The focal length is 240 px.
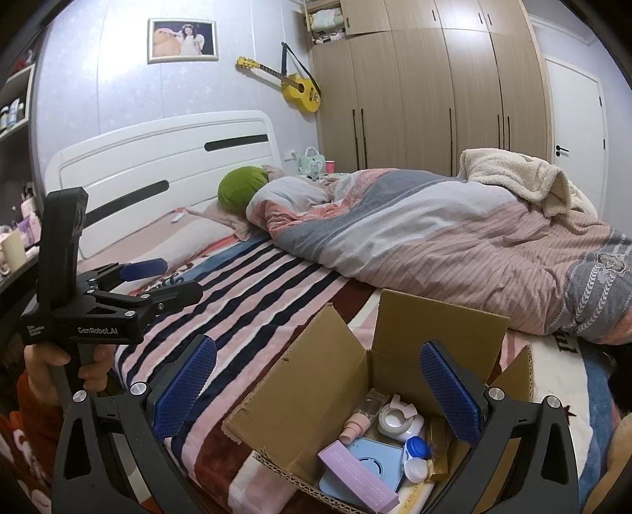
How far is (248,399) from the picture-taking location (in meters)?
0.153

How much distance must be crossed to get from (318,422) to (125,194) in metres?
1.151

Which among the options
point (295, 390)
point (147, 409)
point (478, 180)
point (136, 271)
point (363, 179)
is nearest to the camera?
point (147, 409)

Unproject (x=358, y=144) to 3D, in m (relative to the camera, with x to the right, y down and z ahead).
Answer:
(0.396, -1.139, 1.982)

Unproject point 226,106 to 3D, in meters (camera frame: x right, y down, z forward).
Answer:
(-0.574, -1.059, 1.248)

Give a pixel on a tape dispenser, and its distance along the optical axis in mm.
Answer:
(397, 421), 234 mm

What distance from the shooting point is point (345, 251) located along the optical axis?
1.824 ft

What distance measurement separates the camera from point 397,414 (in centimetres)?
24.0

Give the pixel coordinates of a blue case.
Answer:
[369,463]

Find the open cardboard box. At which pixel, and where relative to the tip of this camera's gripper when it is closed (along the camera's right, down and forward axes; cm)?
[316,379], offset (0.0, 5.9, 6.8)

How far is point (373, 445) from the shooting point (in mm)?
211

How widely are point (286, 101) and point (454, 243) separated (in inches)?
75.80

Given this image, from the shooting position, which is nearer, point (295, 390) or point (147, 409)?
point (147, 409)

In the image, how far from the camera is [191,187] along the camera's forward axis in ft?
3.610

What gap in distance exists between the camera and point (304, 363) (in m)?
0.194

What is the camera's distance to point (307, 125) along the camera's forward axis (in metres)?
1.991

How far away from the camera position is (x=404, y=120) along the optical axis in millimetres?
1642

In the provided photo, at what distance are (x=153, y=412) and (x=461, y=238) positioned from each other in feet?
1.822

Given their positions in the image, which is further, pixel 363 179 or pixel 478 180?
pixel 363 179

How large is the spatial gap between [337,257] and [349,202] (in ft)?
1.099
